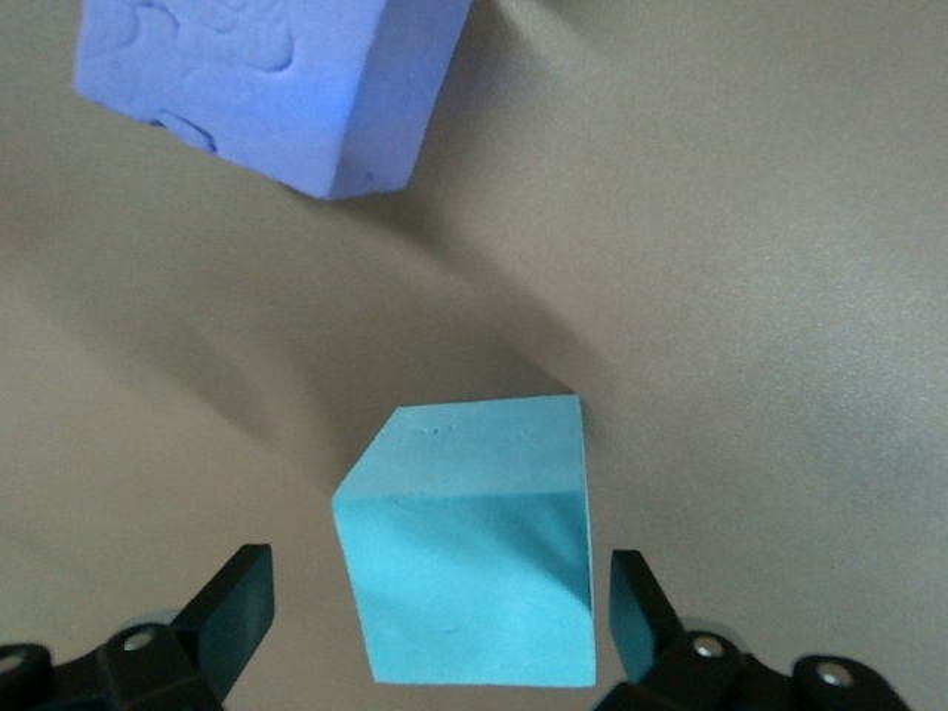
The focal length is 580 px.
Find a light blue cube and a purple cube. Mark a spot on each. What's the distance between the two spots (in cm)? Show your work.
Light blue cube: pixel (471, 585), depth ≈ 14.1 cm
Purple cube: pixel (268, 82), depth ≈ 11.0 cm
Offset in the image plane ≈ 11.6 cm
Depth offset = 14.1 - 11.0 = 3.1 cm
Total distance = √(offset in the image plane² + depth offset²) = √(11.6² + 3.1²) = 12.0 cm
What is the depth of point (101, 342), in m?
0.205
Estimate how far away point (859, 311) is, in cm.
16.3
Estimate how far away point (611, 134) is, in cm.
15.8
